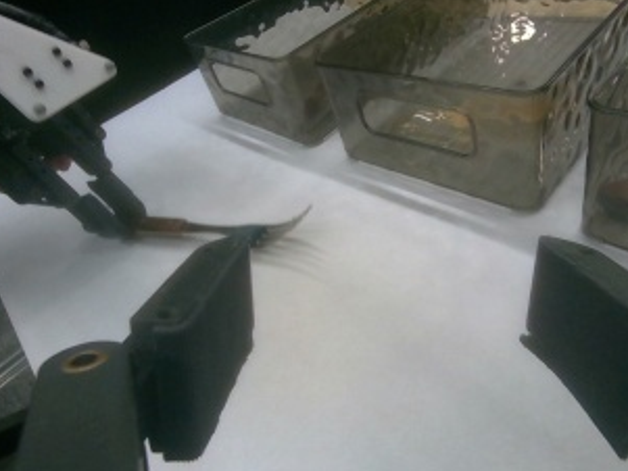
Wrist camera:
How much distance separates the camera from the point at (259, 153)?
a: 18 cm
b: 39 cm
b: 39 cm
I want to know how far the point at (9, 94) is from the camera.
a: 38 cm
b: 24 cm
b: 24 cm
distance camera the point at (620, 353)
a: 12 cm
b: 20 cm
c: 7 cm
c: 7 cm
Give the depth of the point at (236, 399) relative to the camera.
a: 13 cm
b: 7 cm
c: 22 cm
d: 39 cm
c: 22 cm
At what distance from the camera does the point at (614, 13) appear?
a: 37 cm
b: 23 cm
b: 23 cm
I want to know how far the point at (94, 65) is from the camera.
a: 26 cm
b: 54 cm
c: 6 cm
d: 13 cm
a: 26 cm
